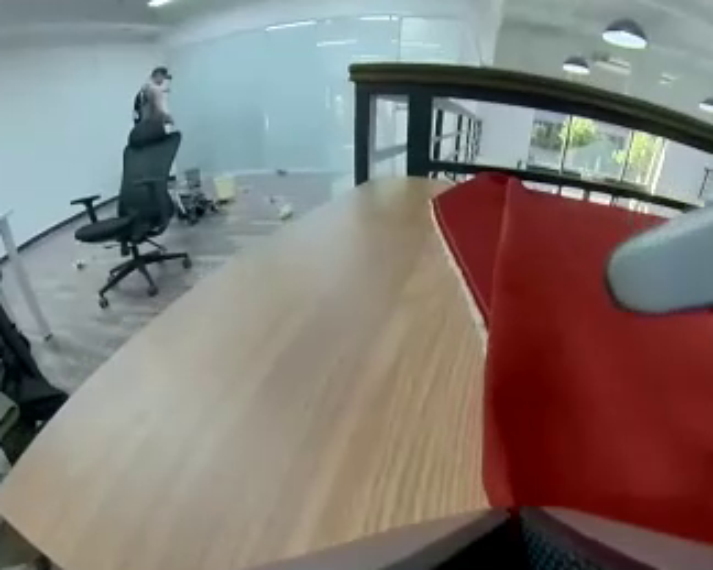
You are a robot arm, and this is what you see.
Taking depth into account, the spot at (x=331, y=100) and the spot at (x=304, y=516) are 238.1 in apart.
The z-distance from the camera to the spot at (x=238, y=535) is 5.0 in.
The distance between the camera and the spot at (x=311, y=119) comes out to 220.4 in.
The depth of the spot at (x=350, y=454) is 6.2 in.
